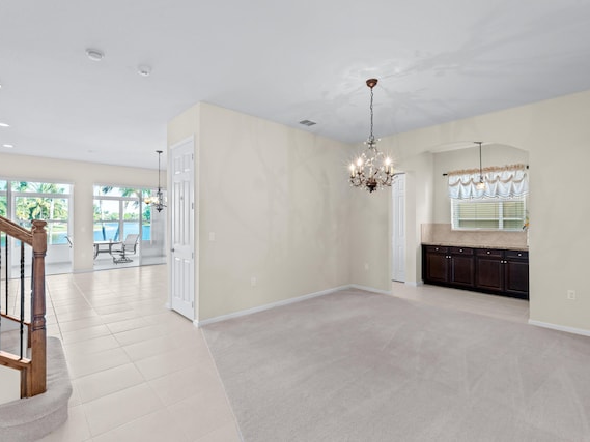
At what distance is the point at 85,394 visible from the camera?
7.92ft

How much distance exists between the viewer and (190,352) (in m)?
3.20

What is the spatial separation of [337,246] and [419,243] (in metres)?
1.90

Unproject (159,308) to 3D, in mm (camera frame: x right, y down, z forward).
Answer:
(-2076, 1346, 4706)

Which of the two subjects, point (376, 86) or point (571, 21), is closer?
point (571, 21)

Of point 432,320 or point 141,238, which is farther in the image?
point 141,238

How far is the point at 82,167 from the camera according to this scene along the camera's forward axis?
7870 millimetres

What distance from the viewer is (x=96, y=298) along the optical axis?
5277mm

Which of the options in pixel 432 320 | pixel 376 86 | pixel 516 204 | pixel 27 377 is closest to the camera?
pixel 27 377

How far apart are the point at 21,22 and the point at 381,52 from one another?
117 inches

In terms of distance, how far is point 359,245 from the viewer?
6113 millimetres

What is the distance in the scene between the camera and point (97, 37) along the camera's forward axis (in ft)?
8.57

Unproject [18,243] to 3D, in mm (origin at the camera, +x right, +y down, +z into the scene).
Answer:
(-7161, 589, 7924)

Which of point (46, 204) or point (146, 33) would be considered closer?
point (146, 33)

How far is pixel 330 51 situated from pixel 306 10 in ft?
1.96

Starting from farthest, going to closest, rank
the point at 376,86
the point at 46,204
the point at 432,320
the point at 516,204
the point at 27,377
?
the point at 46,204
the point at 516,204
the point at 432,320
the point at 376,86
the point at 27,377

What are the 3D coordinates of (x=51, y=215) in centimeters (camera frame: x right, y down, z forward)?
(-661, -14, 832)

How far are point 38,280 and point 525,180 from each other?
23.3 ft

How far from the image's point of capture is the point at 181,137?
4.44 metres

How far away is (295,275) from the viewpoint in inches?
204

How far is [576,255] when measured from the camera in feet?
12.4

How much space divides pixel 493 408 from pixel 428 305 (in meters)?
2.77

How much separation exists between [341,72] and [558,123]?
2.88 meters
